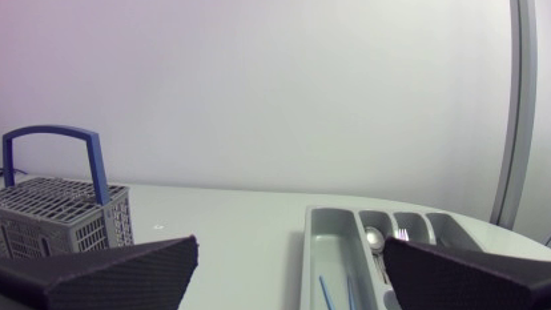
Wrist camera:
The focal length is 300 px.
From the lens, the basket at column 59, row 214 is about 29.4 centimetres away.
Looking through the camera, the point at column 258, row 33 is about 74.2 centimetres away.
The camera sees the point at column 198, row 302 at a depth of 34.0 centimetres.
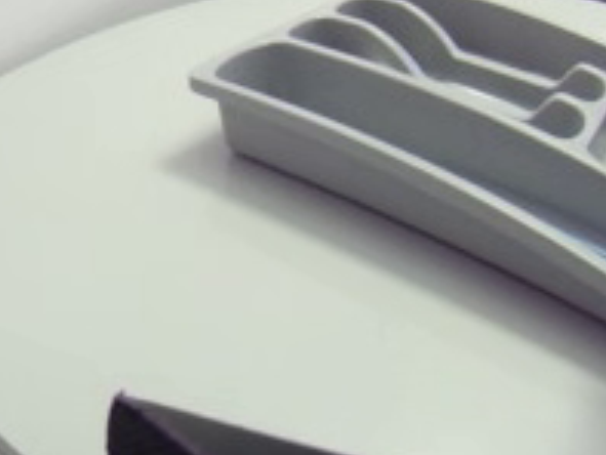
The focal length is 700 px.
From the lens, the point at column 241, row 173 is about 45.4 centimetres away.
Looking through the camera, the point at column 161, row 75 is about 58.1 centimetres away.
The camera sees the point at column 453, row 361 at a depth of 32.7 centimetres.
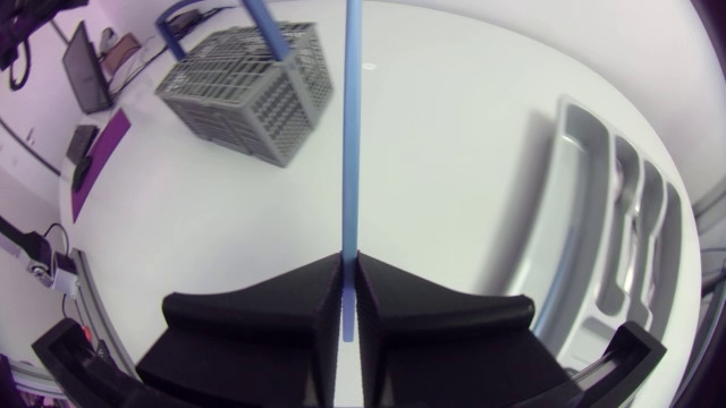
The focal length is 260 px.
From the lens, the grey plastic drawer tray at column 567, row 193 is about 23.2 centimetres away.
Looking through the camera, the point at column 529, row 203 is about 24.0 centimetres away.
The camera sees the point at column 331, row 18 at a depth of 48.0 centimetres.
